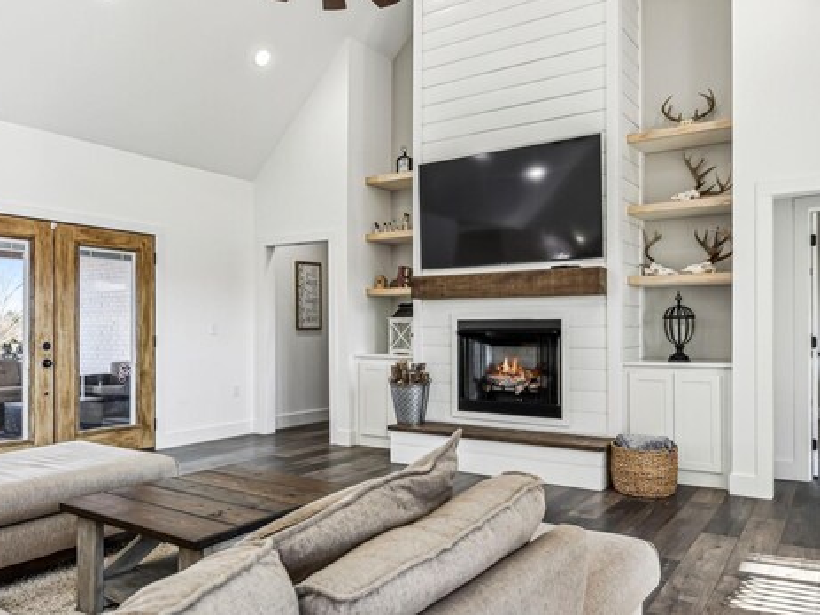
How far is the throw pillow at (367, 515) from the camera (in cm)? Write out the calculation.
Edges: (255, 539), (460, 431)
Real size ≈ 43.9 cm
Size in pixels = √((460 − 255)² + (539 − 431)²) = 232 px
Focal length ≈ 660 px
Distance from the camera = focal length × real size ÷ size in pixels = 660 × 43.9 ÷ 232 = 124.9 cm
